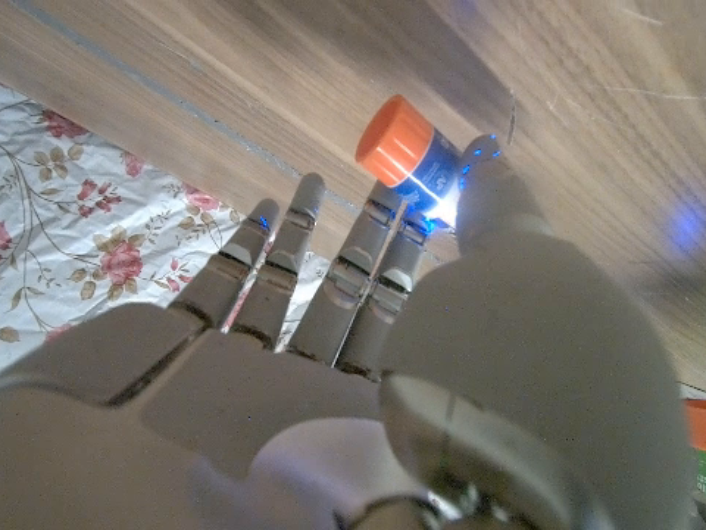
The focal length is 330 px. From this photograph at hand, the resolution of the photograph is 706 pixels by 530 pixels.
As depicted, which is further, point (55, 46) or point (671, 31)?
point (55, 46)

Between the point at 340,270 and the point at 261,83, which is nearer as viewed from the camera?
the point at 340,270

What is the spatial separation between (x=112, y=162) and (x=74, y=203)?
76 mm

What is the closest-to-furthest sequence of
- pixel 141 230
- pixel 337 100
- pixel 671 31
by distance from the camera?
pixel 671 31, pixel 337 100, pixel 141 230

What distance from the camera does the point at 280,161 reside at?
313 mm

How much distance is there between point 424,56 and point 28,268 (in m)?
0.551

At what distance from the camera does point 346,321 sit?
116 mm

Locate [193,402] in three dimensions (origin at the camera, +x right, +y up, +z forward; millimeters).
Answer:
(-29, -23, 57)

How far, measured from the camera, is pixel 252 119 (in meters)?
0.265

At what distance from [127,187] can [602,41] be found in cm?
55.4

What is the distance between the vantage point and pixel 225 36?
0.635 feet

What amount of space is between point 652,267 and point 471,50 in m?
0.214

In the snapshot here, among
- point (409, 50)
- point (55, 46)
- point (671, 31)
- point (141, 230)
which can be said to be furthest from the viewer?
point (141, 230)

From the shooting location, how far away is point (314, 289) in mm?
607

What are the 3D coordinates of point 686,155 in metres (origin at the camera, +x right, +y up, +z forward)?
(0.152, 0.046, 0.166)

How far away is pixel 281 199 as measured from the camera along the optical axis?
40.9 cm

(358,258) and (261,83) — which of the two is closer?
(358,258)

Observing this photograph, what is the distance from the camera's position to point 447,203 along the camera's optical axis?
13.2cm

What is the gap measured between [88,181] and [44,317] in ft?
0.613

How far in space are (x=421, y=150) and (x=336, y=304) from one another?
2.35 inches

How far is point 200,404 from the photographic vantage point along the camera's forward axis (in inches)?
2.26

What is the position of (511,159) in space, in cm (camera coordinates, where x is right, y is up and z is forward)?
(9.3, 5.7, 20.6)

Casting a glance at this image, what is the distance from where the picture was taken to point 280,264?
0.122m
